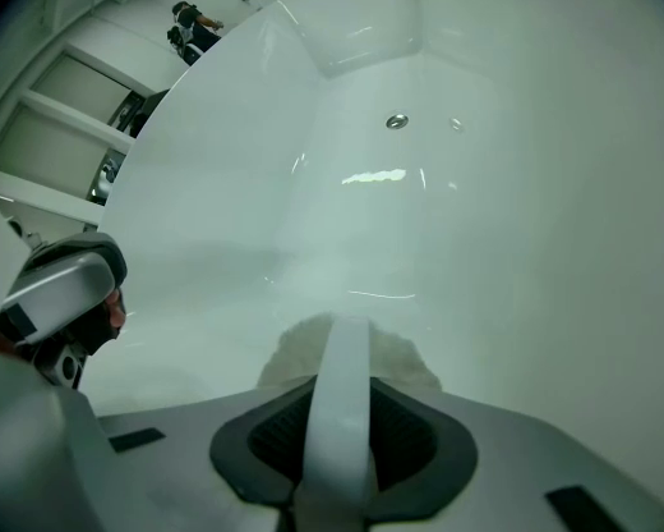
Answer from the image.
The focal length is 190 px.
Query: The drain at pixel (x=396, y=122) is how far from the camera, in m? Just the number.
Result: 0.480
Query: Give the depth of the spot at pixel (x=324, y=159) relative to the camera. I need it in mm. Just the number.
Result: 572
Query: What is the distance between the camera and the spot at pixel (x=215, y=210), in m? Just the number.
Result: 0.467
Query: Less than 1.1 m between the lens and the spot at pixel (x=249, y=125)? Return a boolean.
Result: True
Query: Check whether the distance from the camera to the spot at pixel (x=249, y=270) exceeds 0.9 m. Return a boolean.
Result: False
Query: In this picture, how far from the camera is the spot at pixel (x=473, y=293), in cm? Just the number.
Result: 29.6
